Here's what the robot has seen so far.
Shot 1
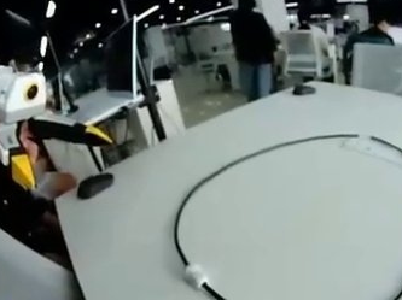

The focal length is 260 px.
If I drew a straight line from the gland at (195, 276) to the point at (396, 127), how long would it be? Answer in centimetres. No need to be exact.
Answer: 66 cm
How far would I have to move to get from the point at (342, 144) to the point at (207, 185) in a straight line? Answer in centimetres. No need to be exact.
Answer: 33 cm
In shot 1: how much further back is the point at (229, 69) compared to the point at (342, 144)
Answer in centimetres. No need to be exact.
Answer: 385 cm
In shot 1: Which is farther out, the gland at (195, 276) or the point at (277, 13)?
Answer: The point at (277, 13)
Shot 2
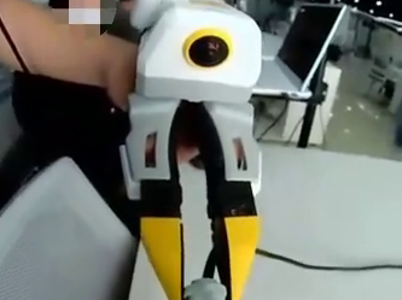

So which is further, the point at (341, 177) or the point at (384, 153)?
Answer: The point at (384, 153)
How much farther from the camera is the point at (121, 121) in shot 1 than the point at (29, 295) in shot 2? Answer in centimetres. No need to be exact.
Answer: 223 cm
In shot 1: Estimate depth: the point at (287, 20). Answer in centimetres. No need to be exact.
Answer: 452 cm
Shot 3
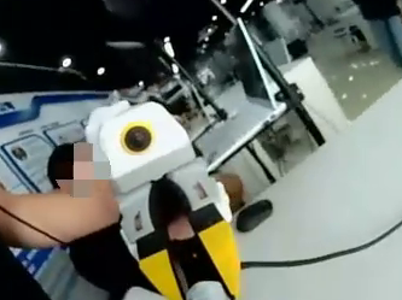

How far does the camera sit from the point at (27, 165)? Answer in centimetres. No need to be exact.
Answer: 159 cm
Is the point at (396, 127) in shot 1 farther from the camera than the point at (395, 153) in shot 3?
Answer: Yes
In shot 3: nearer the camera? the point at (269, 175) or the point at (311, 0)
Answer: The point at (269, 175)
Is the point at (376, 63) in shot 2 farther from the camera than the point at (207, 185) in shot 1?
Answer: Yes
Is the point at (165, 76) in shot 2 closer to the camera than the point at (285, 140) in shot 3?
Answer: Yes
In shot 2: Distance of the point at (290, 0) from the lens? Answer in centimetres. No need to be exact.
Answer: 374 cm
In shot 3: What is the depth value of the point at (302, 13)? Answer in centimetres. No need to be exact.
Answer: 441 cm
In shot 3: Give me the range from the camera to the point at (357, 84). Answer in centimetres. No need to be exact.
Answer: 268 cm
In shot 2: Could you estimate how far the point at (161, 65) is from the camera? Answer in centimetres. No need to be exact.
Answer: 14 cm
